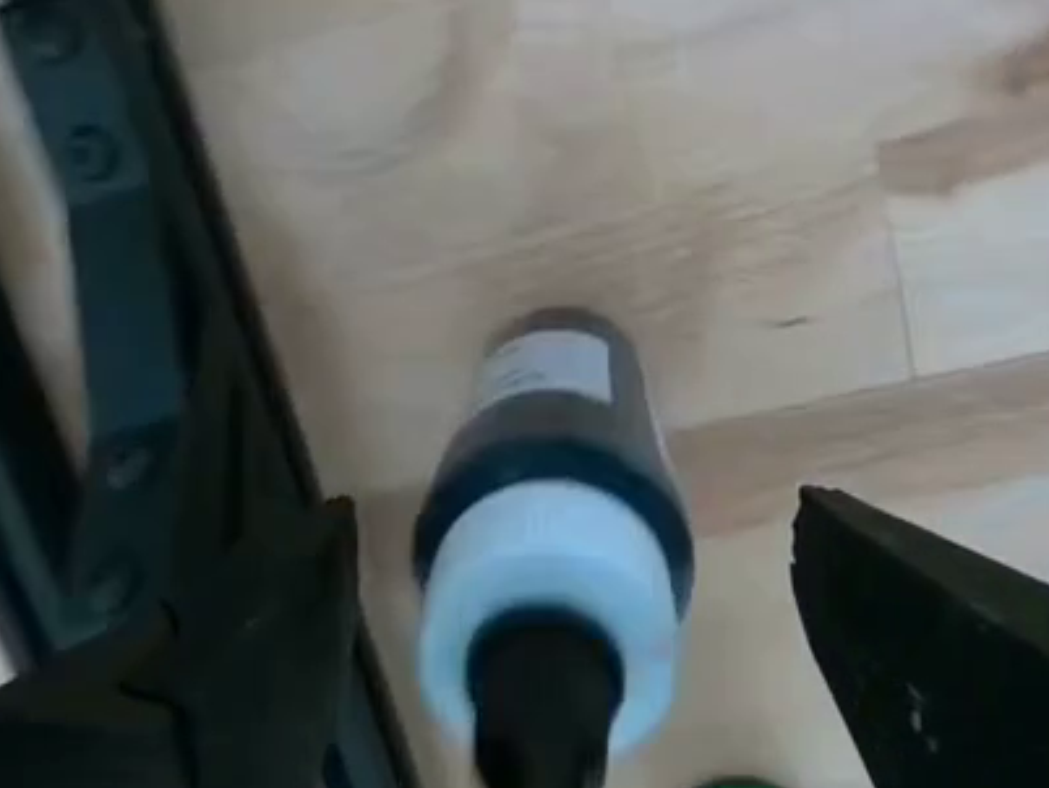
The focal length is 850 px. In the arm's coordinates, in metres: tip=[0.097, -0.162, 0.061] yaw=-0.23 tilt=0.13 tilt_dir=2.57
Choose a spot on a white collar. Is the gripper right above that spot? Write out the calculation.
White collar: pixel (554, 515)
Where the gripper would land: (567, 513)
Gap right in the image ≈ -0.001 m
Gap up in the image ≈ 0.009 m
Image right, in the arm's axes = (cos(yaw), sin(yaw)) = (cos(-0.23), sin(-0.23)) = (0.974, -0.228)
Image up, in the arm's axes = (-sin(yaw), cos(yaw)) = (0.228, 0.974)
Move = gap right · image right + gap up · image up = -0.001 · (0.974, -0.228) + 0.009 · (0.228, 0.974) = (0.001, 0.009) m
New position = tip + move = (0.097, -0.162) + (0.001, 0.009) = (0.098, -0.153) m
Distance to move = √(0.001² + 0.009²) = 0.009 m
Lined up (within 0.02 m)? 0.009 < 0.02, so yes
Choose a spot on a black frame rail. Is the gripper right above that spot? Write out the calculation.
Black frame rail: pixel (147, 384)
Where the gripper would land: (567, 513)
Gap right in the image ≈ -0.078 m
Gap up in the image ≈ 0.002 m
Image right, in the arm's axes = (cos(yaw), sin(yaw)) = (cos(-0.23), sin(-0.23)) = (0.974, -0.228)
Image up, in the arm's axes = (-sin(yaw), cos(yaw)) = (0.228, 0.974)
Move = gap right · image right + gap up · image up = -0.078 · (0.974, -0.228) + 0.002 · (0.228, 0.974) = (-0.076, 0.020) m
New position = tip + move = (0.097, -0.162) + (-0.076, 0.020) = (0.021, -0.142) m
Distance to move = √((-0.076)² + 0.020²) = 0.079 m
Lined up (within 0.02 m)? 0.079 ≥ 0.02, so no
